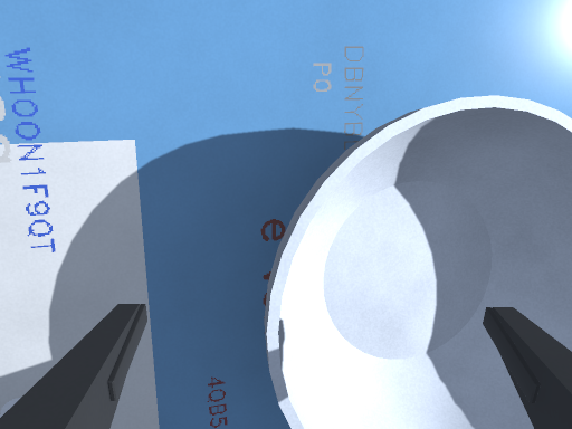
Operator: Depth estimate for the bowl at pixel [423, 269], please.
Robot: 176 mm.
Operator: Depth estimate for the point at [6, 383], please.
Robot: 150 mm.
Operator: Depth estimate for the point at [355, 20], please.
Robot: 155 mm.
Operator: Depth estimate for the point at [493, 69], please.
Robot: 171 mm.
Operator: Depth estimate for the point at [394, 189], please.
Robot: 166 mm.
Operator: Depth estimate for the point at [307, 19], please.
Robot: 151 mm.
